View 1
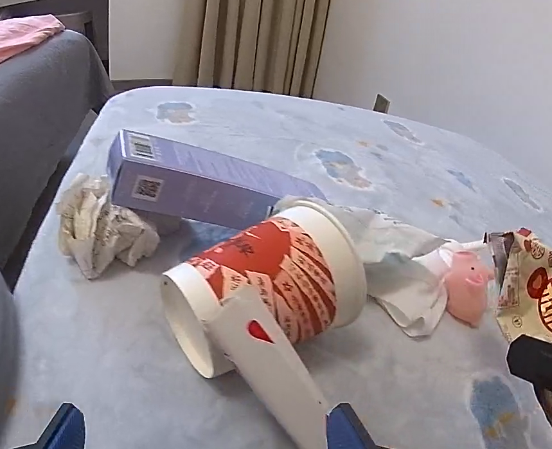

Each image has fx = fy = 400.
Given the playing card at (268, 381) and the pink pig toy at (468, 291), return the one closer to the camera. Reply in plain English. The playing card is closest.
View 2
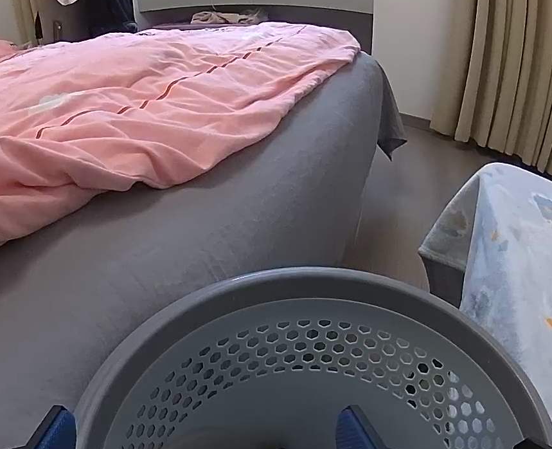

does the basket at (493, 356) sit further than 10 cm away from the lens Yep.
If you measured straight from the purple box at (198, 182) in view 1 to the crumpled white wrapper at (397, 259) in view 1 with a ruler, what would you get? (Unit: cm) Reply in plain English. Approximately 12.5 cm.
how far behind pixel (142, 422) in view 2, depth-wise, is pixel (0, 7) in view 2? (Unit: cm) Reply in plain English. Looks like 166.0 cm.
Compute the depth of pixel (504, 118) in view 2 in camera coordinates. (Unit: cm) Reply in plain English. The camera is 168.4 cm from pixel (504, 118) in view 2.
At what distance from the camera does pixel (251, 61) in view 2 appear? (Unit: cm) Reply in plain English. Close to 63.5 cm.
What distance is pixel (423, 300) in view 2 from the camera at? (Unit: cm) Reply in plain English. The camera is 24.1 cm from pixel (423, 300) in view 2.
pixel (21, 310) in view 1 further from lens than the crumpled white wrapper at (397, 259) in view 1 Nope.
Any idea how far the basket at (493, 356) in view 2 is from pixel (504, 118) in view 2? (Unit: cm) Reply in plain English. I get 189.7 cm.
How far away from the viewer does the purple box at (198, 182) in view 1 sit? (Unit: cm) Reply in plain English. It's 22.4 cm away.
